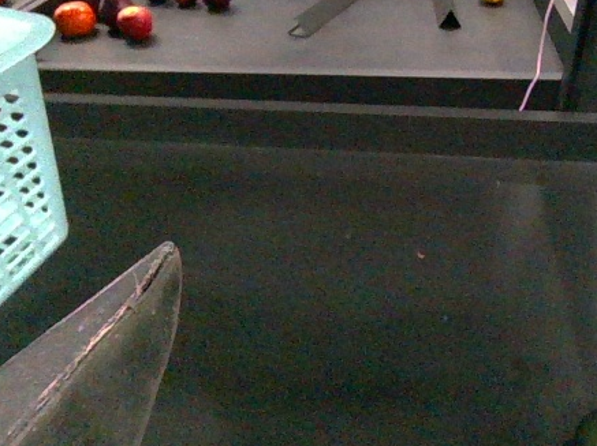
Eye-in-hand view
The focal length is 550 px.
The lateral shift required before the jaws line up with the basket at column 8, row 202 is 9.8 inches left.
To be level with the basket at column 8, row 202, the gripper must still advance 8.8 inches.
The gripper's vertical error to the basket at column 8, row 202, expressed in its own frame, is 5.9 inches down.
